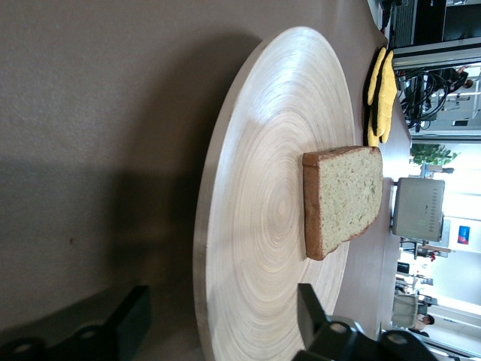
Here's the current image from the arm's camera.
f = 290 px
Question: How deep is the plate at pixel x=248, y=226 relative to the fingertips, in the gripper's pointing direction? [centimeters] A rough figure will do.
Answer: 5 centimeters

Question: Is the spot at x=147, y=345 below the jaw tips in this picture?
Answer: yep

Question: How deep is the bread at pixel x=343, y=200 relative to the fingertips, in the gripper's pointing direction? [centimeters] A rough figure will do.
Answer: 16 centimeters

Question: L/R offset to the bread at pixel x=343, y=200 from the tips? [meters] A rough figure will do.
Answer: right by 0.12 meters

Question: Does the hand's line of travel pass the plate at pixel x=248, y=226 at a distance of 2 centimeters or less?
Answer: nope

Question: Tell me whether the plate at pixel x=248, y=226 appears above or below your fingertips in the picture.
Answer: above

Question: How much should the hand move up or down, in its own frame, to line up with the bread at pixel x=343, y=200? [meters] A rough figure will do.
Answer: up by 0.03 meters

